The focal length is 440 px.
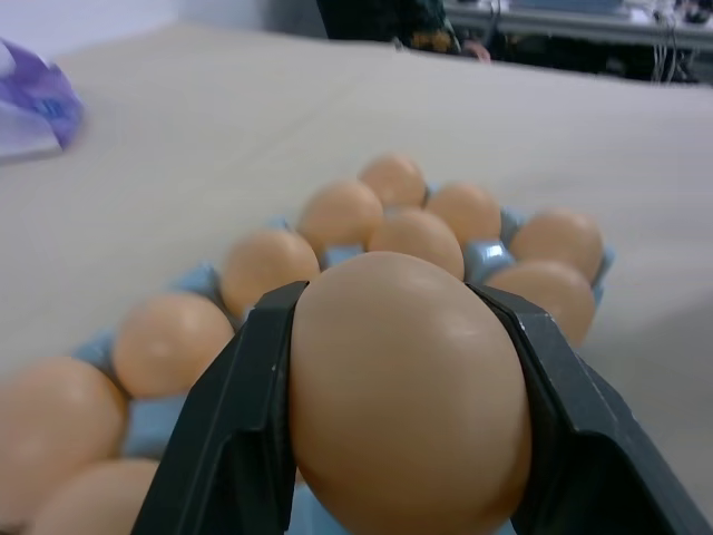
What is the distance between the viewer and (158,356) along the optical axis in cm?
13.8

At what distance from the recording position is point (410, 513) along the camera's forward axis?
6.1 cm

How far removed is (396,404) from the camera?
0.063 m

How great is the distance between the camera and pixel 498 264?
0.631ft

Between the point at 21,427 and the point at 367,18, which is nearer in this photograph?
the point at 21,427

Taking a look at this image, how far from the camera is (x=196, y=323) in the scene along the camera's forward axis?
5.80 inches

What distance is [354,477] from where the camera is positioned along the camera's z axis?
6.3cm

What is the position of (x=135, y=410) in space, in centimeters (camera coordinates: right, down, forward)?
(-6.8, 4.4, 13.4)

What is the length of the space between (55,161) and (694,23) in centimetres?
139.0

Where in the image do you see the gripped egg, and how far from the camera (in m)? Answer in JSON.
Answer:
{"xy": [408, 390], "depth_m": 0.063}

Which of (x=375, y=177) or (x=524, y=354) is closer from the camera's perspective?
(x=524, y=354)

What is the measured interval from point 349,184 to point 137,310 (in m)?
0.116

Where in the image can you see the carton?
(168,417)

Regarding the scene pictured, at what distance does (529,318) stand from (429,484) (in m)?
0.033

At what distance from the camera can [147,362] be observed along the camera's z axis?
138 mm

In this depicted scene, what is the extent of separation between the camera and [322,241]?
20.7cm

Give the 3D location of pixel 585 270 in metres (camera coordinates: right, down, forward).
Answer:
(0.103, 0.001, 0.195)

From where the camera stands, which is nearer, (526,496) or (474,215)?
(526,496)
